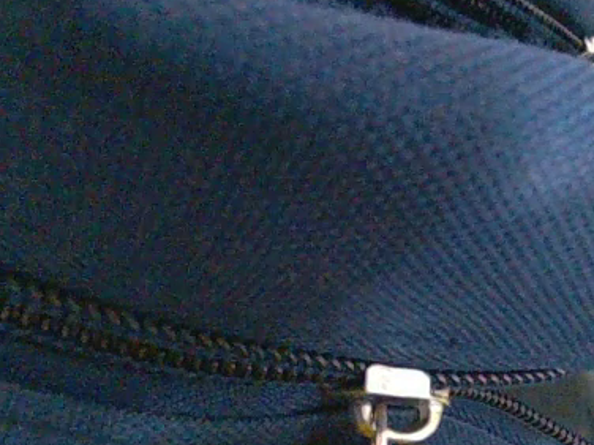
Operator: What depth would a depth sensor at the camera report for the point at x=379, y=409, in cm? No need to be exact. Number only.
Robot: 7
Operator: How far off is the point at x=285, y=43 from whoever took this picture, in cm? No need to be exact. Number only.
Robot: 5
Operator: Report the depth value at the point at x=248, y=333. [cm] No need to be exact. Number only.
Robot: 6
